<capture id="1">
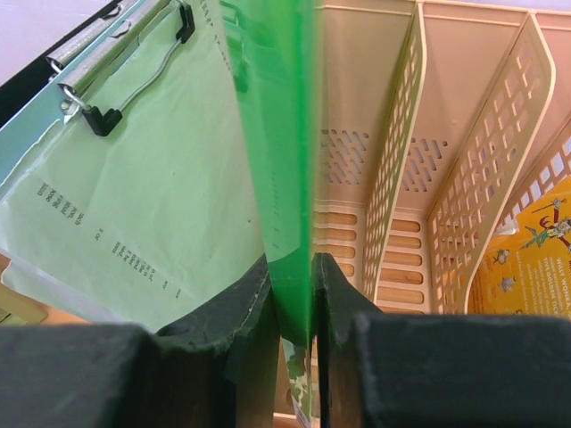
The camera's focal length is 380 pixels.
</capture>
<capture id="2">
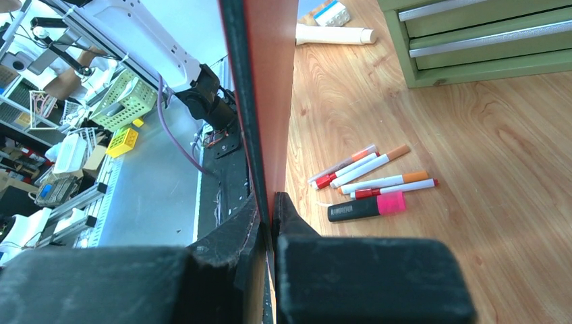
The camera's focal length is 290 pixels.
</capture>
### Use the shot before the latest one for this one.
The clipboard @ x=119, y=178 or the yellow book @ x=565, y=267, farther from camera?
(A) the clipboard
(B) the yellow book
(B) the yellow book

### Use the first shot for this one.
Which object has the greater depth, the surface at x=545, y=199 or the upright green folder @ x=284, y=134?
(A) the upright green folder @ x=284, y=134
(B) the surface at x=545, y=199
(B) the surface at x=545, y=199

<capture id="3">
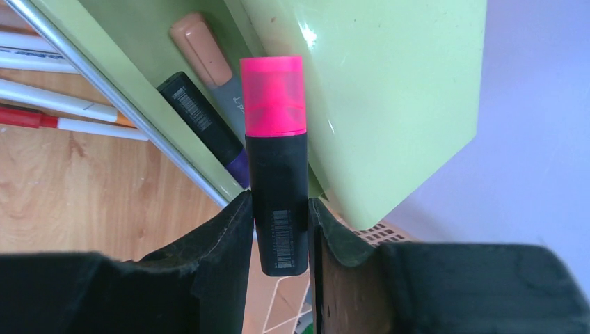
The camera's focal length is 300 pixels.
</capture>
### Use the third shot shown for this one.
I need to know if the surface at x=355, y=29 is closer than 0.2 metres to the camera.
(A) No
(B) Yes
(B) Yes

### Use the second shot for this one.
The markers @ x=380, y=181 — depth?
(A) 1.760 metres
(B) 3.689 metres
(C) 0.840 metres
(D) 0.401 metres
(D) 0.401 metres

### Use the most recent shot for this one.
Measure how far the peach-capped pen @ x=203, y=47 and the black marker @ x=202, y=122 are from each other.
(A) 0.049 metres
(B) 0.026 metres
(A) 0.049 metres

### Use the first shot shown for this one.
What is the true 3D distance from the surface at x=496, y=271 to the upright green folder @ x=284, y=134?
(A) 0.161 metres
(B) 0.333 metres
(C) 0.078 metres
(B) 0.333 metres

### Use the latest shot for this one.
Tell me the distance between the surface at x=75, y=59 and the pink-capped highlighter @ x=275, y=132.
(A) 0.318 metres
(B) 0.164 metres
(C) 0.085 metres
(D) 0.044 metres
(C) 0.085 metres

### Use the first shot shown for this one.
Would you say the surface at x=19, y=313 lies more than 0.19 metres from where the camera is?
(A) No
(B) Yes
(B) Yes

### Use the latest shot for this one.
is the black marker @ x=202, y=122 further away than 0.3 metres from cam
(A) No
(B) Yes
(A) No

